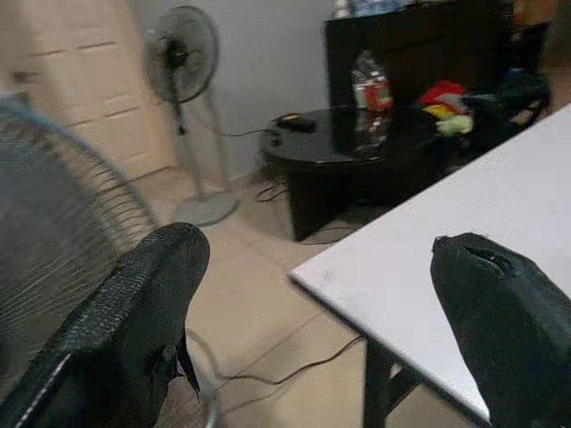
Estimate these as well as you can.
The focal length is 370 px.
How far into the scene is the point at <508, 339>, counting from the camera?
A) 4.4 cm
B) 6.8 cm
B)
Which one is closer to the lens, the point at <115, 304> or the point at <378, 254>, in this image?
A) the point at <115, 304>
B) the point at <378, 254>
A)
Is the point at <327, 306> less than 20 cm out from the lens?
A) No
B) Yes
A)
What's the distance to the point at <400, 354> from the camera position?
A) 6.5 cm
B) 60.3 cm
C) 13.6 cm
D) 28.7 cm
D)
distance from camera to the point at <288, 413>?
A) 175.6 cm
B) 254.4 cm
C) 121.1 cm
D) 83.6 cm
D)
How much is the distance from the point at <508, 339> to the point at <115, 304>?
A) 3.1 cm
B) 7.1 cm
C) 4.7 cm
B)
